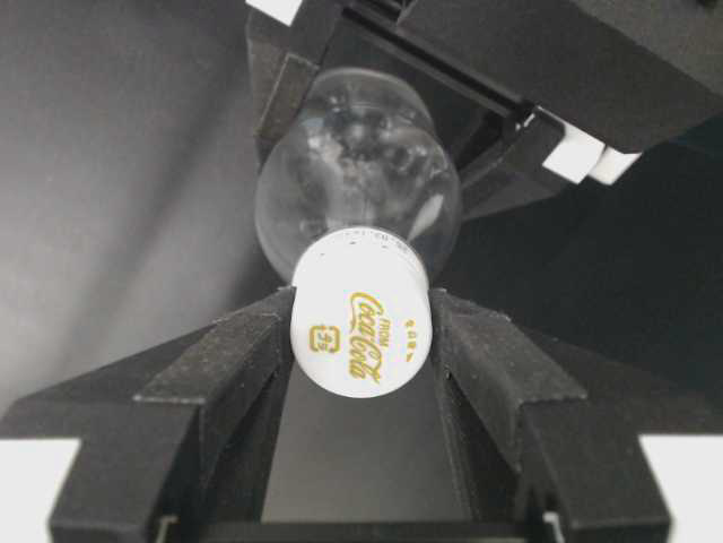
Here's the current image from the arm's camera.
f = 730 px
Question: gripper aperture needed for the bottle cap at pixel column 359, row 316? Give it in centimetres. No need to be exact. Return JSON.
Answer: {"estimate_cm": 3}

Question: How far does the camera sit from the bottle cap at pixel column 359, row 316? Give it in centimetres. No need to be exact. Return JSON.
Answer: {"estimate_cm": 15}

